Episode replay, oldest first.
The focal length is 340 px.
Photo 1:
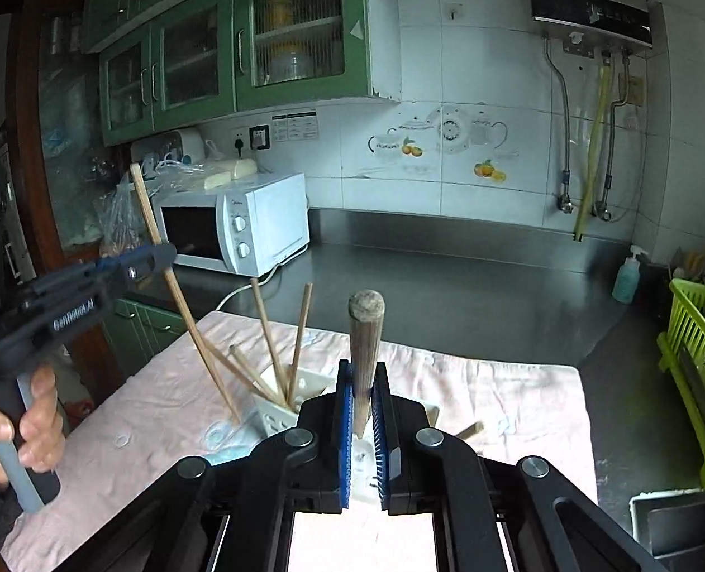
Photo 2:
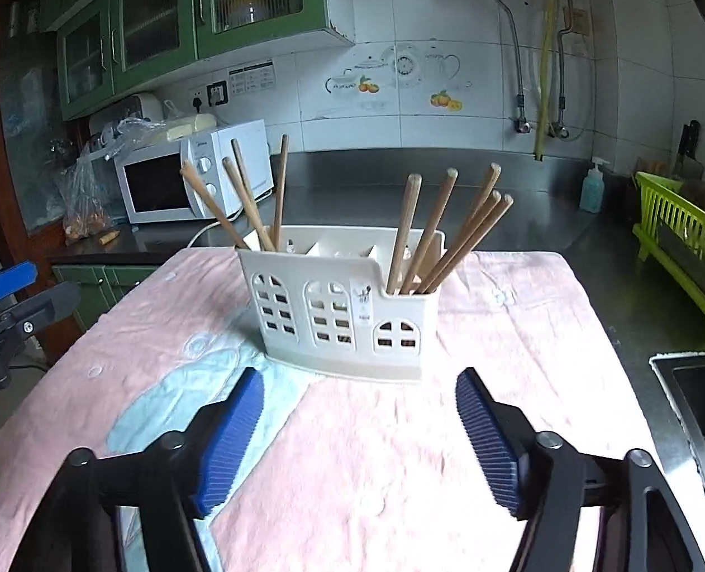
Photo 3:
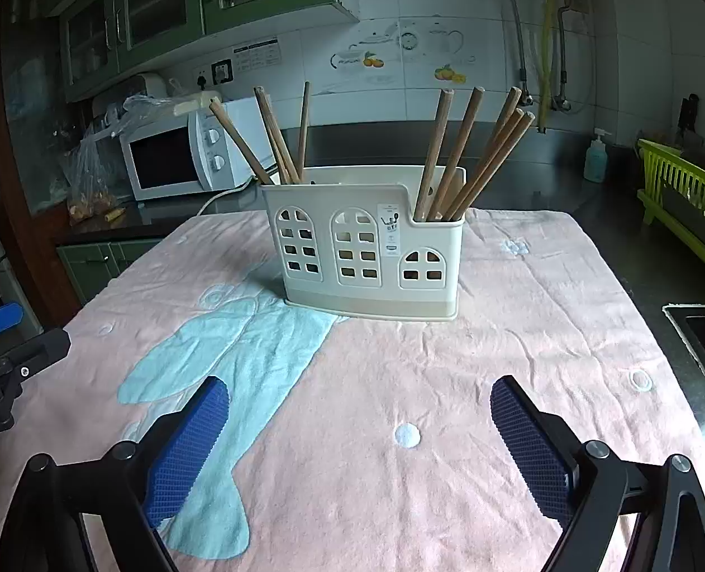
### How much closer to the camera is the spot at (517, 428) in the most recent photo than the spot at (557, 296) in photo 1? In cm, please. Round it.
71 cm

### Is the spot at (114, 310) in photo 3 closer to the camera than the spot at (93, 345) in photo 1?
yes

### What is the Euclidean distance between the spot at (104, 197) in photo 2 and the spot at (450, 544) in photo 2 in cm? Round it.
141 cm

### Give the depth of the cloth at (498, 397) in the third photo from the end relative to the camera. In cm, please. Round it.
50 cm

